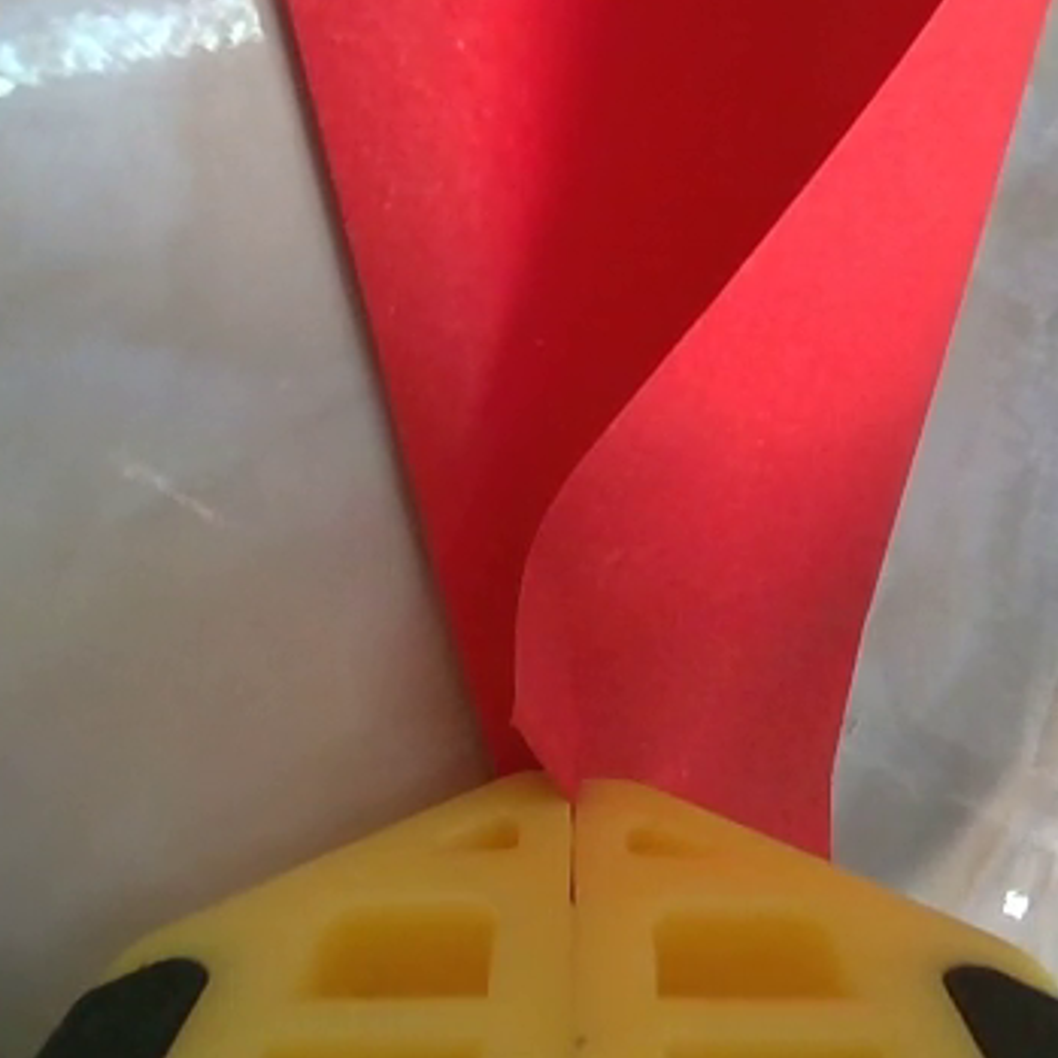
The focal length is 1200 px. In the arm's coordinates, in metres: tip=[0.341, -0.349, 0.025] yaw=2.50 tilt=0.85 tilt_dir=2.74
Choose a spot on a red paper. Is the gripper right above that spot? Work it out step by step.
Red paper: pixel (647, 119)
Going straight down, the gripper lands at: (515, 802)
Error right in the picture ~ 0.007 m
Error up in the picture ~ 0.055 m
Picture right, in the arm's axes = (cos(yaw), sin(yaw)) = (cos(2.50), sin(2.50)) = (-0.801, 0.598)
Picture up, in the arm's axes = (-sin(yaw), cos(yaw)) = (-0.598, -0.801)
Move = error right * picture right + error up * picture up = 0.007 * (-0.801, 0.598) + 0.055 * (-0.598, -0.801) = (-0.038, -0.040) m
New position = tip + move = (0.341, -0.349) + (-0.038, -0.040) = (0.303, -0.389) m
Distance to move = sqrt((-0.038)**2 + (-0.040)**2) = 0.055 m
Lined up (within 0.02 m)? 0.055 >= 0.02, so no
